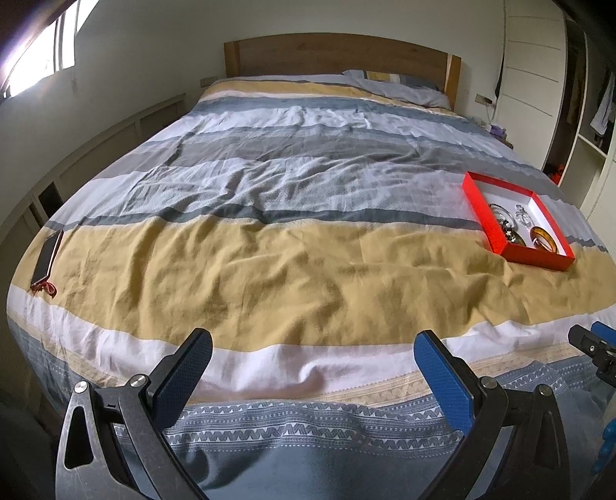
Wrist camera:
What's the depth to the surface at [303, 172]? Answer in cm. Roughly 39.0 centimeters.
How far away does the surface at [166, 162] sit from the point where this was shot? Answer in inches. About 17.5 inches from the camera.
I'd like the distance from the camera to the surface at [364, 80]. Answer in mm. Close to 1206 millimeters.
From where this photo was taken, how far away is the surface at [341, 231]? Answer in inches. The depth is 11.3 inches.
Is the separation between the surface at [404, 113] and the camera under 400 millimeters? no
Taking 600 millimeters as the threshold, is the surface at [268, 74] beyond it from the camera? yes
